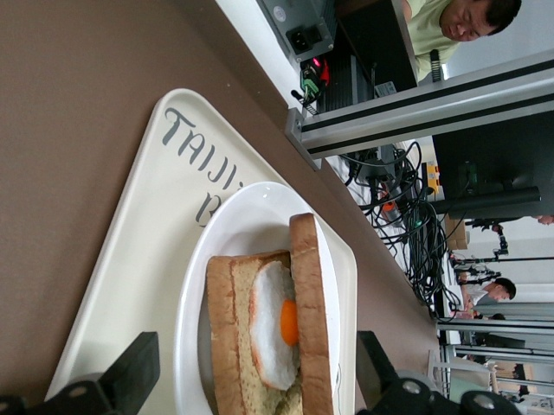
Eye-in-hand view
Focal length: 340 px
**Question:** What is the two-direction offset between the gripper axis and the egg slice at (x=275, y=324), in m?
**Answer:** Right 0.007 m / down 0.023 m

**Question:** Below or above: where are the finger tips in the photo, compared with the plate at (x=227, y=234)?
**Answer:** Below

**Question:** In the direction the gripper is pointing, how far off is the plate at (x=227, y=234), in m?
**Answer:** 0.074 m

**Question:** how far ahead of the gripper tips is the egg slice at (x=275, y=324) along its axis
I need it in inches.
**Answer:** 2.7 in

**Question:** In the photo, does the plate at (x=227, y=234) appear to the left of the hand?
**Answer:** Yep

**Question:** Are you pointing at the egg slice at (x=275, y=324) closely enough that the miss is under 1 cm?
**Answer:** Nope

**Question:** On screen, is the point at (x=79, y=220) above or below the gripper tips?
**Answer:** Above

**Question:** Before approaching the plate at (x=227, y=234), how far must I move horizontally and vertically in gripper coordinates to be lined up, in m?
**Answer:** Left 0.027 m / up 0.040 m

